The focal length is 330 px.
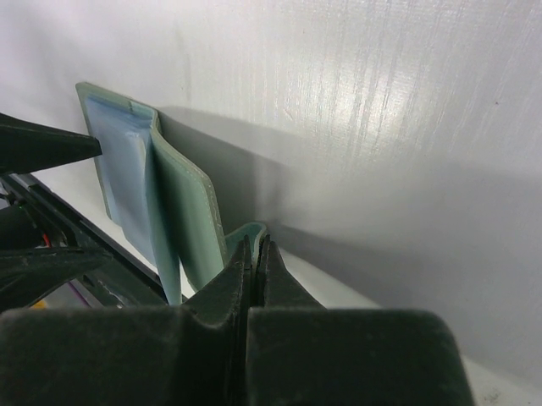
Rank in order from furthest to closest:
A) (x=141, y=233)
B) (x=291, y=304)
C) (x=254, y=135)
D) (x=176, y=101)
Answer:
(x=141, y=233) → (x=176, y=101) → (x=254, y=135) → (x=291, y=304)

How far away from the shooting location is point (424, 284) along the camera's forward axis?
115 mm

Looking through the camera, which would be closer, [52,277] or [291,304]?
[291,304]

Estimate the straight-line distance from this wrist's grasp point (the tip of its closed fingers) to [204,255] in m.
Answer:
0.03

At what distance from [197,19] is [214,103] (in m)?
0.03

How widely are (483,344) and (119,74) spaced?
0.20 m

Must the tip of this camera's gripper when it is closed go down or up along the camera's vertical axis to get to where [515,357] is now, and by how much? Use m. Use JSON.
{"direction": "down", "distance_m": 0.030}

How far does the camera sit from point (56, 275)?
16.8 centimetres

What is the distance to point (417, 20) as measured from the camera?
83 millimetres

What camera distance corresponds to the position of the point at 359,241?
0.410ft

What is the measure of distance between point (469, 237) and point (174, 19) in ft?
0.45

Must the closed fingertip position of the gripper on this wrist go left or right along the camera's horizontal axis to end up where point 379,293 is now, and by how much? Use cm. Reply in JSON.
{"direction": "right", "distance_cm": 4.8}

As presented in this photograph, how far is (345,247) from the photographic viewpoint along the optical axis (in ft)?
0.43

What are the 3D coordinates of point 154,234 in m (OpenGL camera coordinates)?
(-0.062, -0.016, -0.173)

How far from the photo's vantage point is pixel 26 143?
186 millimetres

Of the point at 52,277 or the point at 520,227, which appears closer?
the point at 520,227

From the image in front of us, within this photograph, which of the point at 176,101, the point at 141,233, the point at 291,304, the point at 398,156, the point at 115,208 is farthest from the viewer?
the point at 115,208

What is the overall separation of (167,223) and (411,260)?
0.405 feet

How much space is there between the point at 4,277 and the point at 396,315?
18.0 centimetres

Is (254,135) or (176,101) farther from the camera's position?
(176,101)

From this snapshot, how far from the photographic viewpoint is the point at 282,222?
0.15 meters

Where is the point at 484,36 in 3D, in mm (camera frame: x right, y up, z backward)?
(49, 39, -76)

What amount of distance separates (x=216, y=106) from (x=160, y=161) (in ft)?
0.13

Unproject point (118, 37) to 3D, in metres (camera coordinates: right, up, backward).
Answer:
(-0.077, 0.084, -0.164)

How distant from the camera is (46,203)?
37.3cm

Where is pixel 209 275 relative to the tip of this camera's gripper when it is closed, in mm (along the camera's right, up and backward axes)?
(-24, -14, -8)

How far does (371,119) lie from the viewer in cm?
10.2
